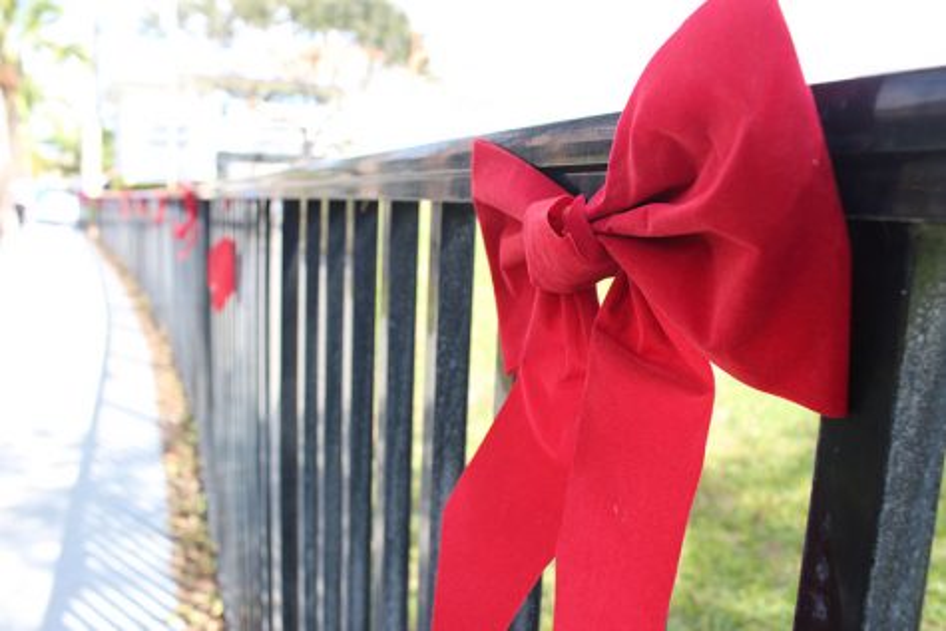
The estimated depth of the red ribbon at (222, 271) from the camera is 3.31m.
Along the camera's viewing axis, the vertical fence bar at (311, 415) is 2.20m out.
The vertical fence bar at (311, 415) and the red ribbon at (222, 271) sit about 1.19m from each other.
From where the picture was taken, pixel (855, 470) is about 1.10m away.
Judging by eye, pixel (666, 112) is 1.07m from the camera.
The range from the camera to pixel (779, 526) is 3.55m.
